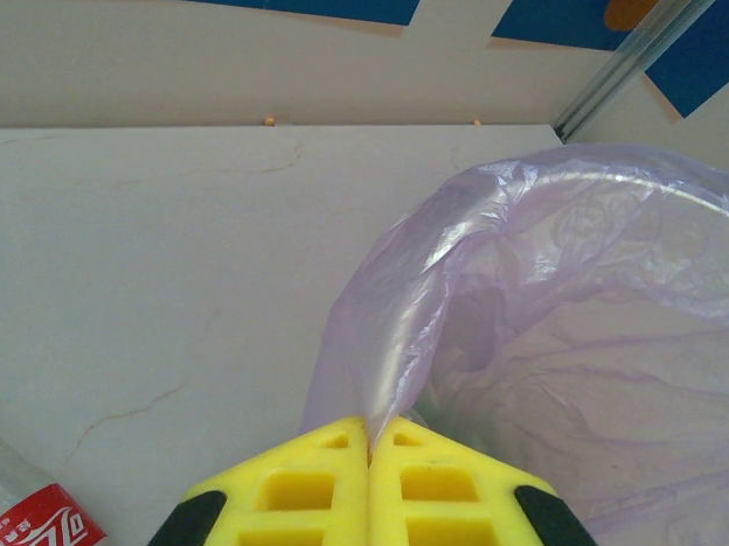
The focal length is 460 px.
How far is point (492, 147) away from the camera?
0.673m

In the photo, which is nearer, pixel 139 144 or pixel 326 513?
pixel 326 513

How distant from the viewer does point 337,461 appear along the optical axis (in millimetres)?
73

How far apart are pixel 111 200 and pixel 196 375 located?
0.187 metres

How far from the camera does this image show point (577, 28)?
2.022 ft

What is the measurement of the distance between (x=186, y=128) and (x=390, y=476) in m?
0.506

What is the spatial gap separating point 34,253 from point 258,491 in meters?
0.405

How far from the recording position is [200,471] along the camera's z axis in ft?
1.109

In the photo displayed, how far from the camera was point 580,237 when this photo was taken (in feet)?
0.507

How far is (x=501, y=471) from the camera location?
2.70 inches

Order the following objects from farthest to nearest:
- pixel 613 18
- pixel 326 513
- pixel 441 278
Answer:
pixel 613 18, pixel 441 278, pixel 326 513

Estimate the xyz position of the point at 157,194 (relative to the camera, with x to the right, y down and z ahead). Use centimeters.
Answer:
(-20.1, -7.6, 44.1)

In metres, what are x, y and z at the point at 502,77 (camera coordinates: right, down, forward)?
(0.197, -0.278, 0.647)

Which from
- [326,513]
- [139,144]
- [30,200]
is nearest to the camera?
[326,513]

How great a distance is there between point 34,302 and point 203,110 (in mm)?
270

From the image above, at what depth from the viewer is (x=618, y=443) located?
0.210m

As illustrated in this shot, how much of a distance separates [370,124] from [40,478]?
526 millimetres

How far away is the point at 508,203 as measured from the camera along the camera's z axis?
121 mm

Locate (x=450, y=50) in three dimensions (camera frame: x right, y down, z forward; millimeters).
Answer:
(107, -278, 569)

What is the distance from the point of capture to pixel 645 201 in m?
0.146

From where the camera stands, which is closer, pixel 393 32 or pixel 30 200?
pixel 30 200

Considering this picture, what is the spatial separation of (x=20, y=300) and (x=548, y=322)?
380 mm
